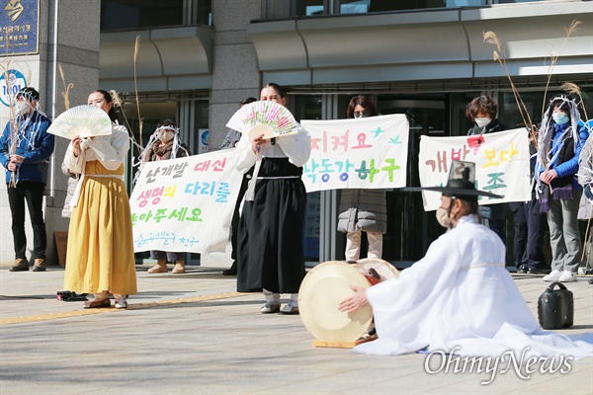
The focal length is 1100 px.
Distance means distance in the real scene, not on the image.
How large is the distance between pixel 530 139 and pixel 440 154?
113cm

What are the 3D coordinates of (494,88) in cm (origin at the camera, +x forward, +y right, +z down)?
(1622, 292, -161)

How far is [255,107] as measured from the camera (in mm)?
9469

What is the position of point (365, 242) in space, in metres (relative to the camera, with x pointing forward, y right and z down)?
(17.64, 1.10, 0.72)

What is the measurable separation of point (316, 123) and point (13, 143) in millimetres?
3840

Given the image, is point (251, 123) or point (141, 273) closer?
point (251, 123)

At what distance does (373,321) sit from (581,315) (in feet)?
8.81

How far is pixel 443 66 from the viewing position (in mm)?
16156

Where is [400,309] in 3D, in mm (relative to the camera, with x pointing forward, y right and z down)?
(7113, 674, 725)

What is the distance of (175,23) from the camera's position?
18.5 metres

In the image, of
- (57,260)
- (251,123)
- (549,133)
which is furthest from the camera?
(57,260)

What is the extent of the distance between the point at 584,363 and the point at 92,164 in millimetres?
5000

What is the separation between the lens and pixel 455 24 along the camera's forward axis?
15.8 meters

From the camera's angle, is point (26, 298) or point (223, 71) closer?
point (26, 298)

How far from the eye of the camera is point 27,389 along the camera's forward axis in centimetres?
588

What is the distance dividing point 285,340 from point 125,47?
11.3 m

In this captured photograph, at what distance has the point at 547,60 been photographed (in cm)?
1547

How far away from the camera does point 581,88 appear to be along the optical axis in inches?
616

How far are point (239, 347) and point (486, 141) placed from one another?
6.74 m

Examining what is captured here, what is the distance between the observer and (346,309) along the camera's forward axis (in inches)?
291

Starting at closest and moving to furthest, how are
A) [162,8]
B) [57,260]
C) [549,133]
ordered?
1. [549,133]
2. [57,260]
3. [162,8]

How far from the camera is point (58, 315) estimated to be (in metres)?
9.43

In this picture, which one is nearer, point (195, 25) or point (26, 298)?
point (26, 298)
